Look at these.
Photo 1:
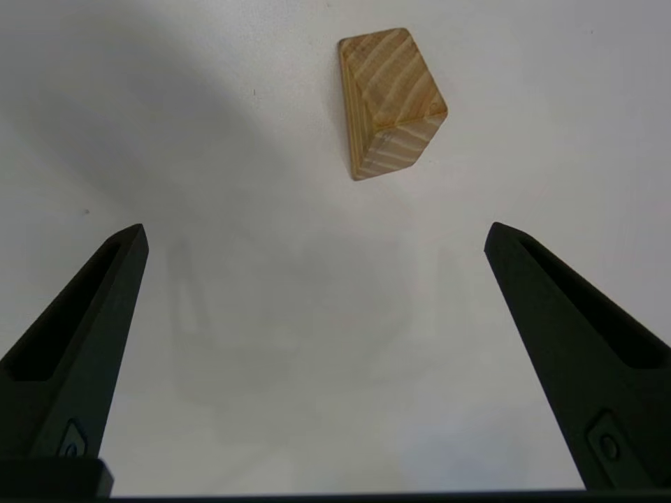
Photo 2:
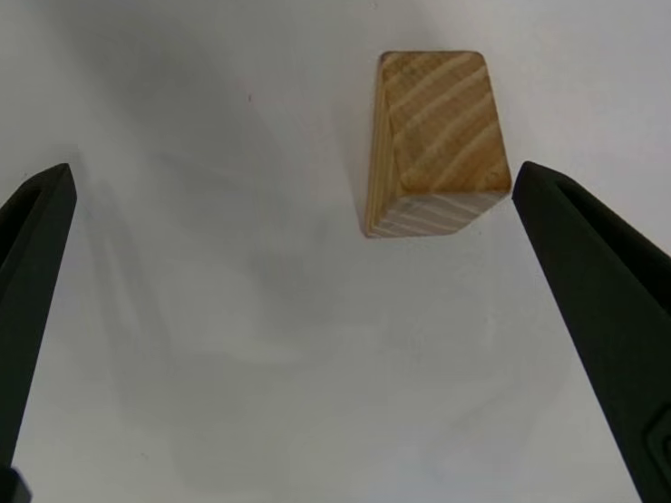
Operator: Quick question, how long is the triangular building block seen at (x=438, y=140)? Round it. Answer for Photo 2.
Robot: 5 cm end to end.
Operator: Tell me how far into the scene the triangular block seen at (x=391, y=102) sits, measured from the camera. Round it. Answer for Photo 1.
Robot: Somewhere near 14 cm.
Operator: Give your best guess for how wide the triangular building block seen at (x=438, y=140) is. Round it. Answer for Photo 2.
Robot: Best guess: 3 cm.
